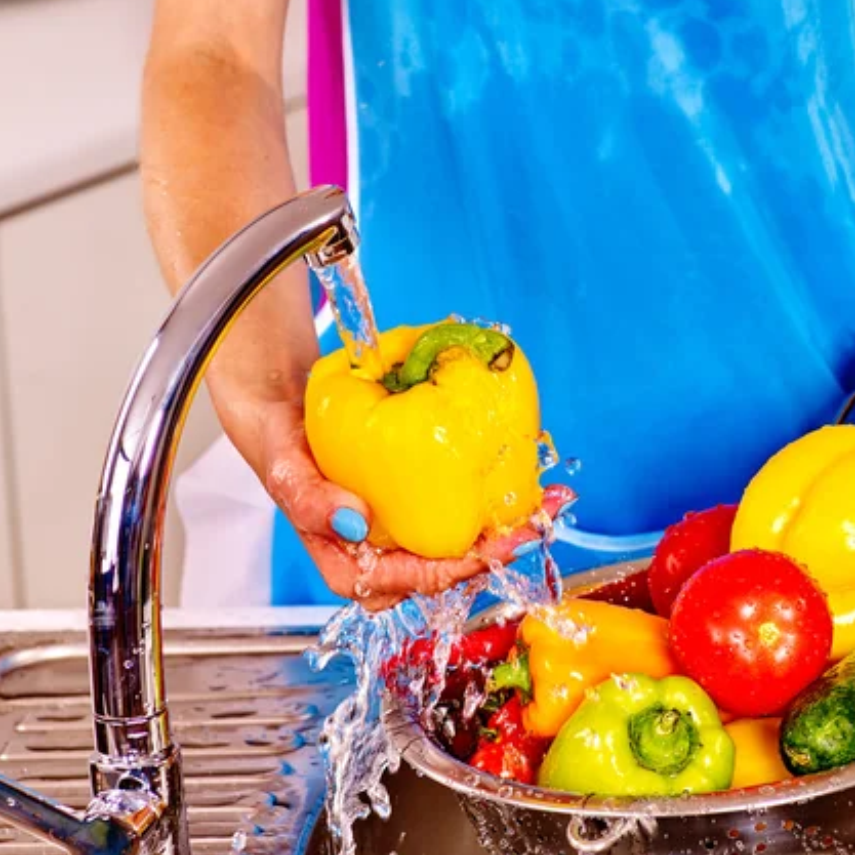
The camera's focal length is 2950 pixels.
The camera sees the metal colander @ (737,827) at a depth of 118 cm.
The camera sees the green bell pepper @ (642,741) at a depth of 120 cm.
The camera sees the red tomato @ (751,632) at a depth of 123 cm.
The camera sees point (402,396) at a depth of 122 cm.
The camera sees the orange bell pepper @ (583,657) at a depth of 128 cm.
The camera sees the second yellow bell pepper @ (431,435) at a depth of 122 cm.
